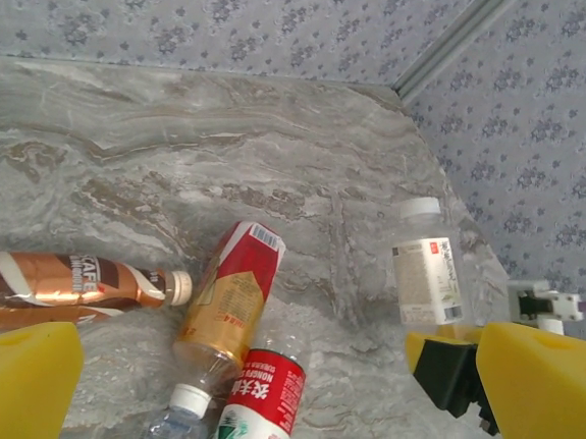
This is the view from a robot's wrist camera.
Estimate the distance that separates the red label at pixel (x=269, y=387) and the white cap at pixel (x=188, y=397).
0.067 meters
How far away does the white cap at pixel (x=188, y=397) sit from the point where this was shot?
0.316 meters
Give the depth of the red label at pixel (x=269, y=387) relative to the camera.
0.334 meters
